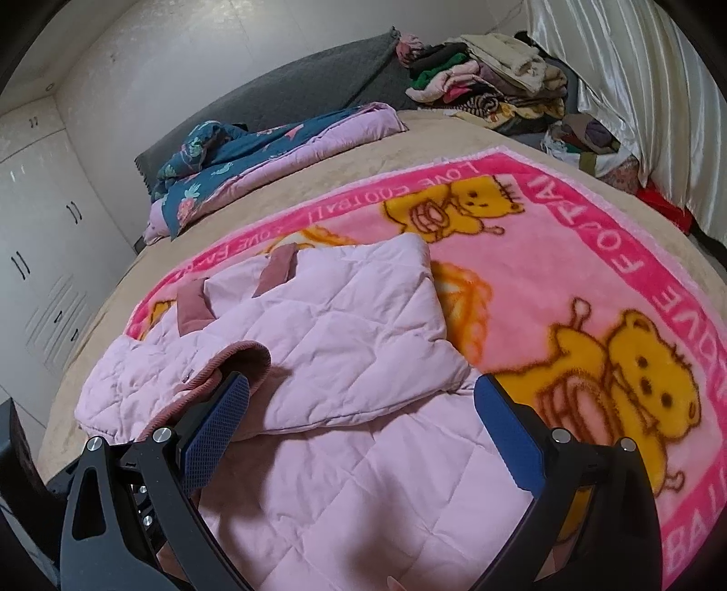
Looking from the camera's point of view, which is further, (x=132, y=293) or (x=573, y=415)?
(x=132, y=293)

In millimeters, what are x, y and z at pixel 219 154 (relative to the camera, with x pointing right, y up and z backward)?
(-752, 763, -1195)

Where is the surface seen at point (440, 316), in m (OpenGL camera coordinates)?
(0.068, -0.015, -0.232)

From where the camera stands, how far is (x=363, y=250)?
1.036ft

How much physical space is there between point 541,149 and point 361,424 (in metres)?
1.630

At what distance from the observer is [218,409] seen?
0.084m

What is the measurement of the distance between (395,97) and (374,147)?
3.198ft

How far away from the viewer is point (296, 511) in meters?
0.155

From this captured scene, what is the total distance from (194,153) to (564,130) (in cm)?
192.2

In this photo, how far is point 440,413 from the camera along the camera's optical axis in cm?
17.9

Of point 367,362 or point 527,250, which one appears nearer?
point 367,362

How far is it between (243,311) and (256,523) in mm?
230

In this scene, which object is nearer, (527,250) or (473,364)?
(473,364)

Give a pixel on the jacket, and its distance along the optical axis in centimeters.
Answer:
(341, 478), 16.9 centimeters

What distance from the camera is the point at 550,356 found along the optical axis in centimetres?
19.6

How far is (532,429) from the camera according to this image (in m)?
0.067

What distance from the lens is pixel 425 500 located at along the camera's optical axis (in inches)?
5.46

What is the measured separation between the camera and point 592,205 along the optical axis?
0.309 meters
